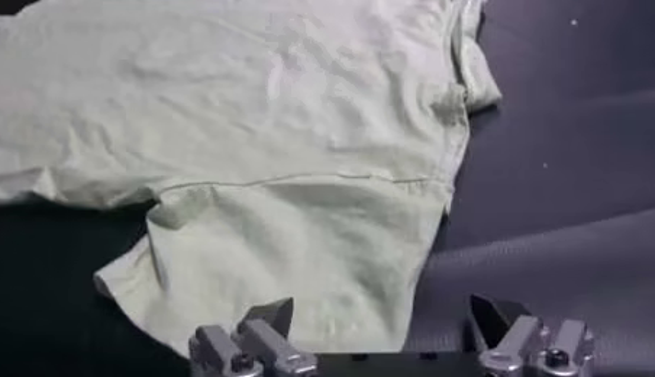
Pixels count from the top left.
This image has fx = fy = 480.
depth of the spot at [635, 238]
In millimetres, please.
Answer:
I'd estimate 255 millimetres.
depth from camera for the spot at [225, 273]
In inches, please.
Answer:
Approximately 10.8 inches.
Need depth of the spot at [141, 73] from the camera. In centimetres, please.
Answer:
The camera is 45.8 centimetres from the spot at [141, 73].
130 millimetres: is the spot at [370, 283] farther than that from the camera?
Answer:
Yes
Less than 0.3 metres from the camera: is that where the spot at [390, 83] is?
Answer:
No
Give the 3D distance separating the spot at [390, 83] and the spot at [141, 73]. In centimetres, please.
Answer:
~23.5 centimetres
